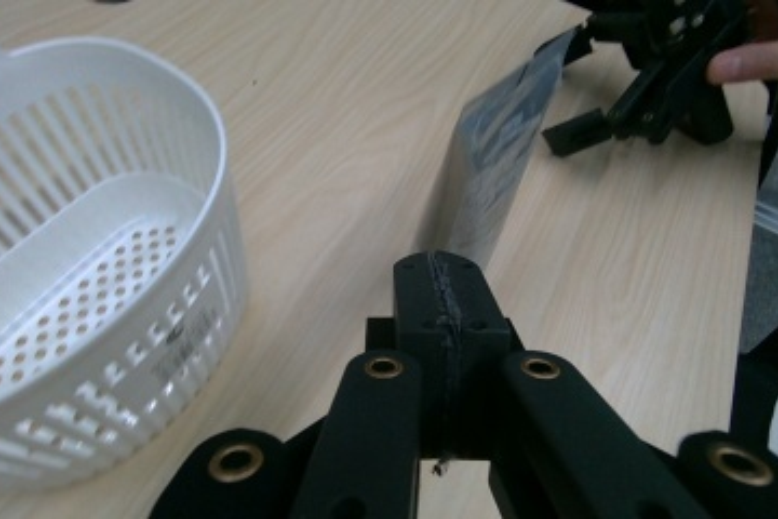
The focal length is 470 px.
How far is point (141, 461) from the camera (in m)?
0.196
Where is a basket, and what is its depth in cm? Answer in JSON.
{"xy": [89, 254], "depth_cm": 24.1}
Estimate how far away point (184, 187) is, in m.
0.240
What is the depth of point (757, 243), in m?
1.167
